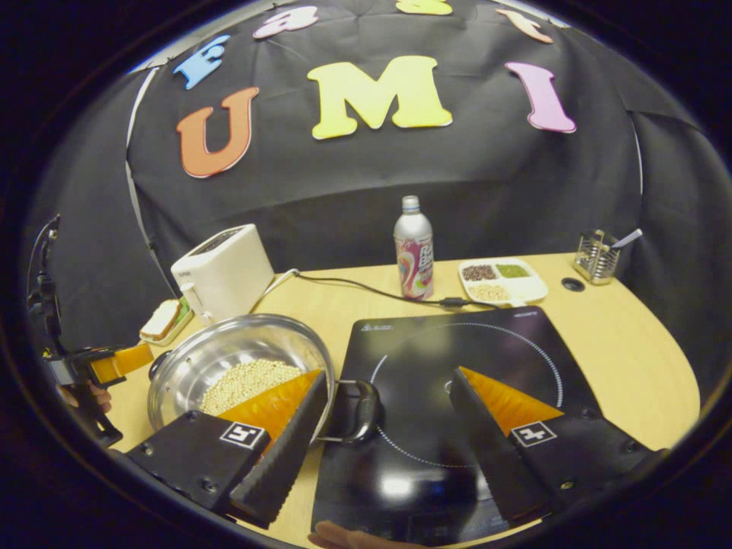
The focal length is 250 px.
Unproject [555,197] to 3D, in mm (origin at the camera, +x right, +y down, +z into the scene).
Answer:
(538, -262, 511)

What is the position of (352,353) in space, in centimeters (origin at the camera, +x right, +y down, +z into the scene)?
(-1.8, 11.2, 29.2)

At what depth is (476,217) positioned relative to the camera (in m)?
0.597

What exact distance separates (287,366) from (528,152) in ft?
2.518

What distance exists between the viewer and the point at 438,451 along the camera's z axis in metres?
0.156

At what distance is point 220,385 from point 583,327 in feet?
1.884

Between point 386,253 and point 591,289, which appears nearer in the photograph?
point 591,289

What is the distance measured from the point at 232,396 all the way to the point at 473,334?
34.1 cm

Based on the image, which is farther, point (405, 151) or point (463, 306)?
point (405, 151)

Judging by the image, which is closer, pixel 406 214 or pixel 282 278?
pixel 406 214

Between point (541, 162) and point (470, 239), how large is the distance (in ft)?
1.132

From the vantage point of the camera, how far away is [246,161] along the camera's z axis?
0.563 m

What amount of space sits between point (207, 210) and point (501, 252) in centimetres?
89.9

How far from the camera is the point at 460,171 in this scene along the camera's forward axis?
0.544 meters

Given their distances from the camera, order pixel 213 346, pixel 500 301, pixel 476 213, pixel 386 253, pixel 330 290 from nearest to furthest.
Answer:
pixel 213 346
pixel 500 301
pixel 330 290
pixel 476 213
pixel 386 253

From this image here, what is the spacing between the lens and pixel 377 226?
648mm

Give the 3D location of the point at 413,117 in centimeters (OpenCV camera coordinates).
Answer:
(11.2, -46.5, 49.9)

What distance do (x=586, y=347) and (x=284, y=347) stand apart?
44.7cm

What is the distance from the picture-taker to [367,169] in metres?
0.581

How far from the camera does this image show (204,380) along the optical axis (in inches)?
11.17

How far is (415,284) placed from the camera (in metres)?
0.428

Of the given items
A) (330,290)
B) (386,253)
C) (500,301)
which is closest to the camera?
(500,301)

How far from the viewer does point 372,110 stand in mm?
504
